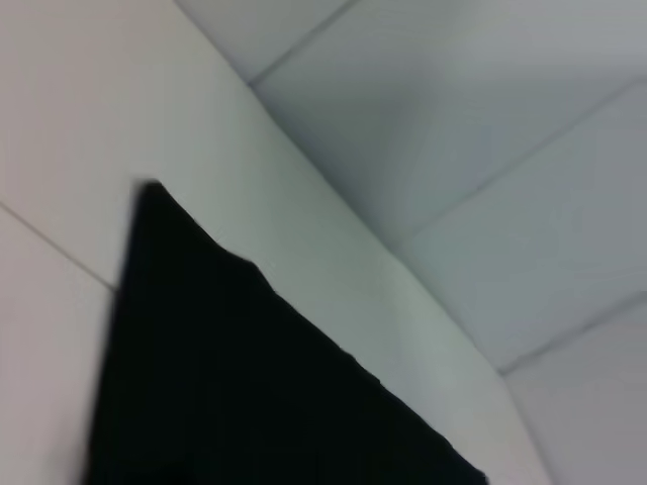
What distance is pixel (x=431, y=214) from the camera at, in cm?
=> I'd estimate 99.1 centimeters.
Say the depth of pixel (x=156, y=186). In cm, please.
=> That's 42.9 centimeters.
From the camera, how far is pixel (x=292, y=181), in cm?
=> Roughly 74.7 centimeters.
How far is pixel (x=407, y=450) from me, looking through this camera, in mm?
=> Maybe 530 millimeters.
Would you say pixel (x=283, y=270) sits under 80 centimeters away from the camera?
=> yes
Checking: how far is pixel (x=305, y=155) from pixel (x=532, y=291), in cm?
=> About 48.4 centimeters.
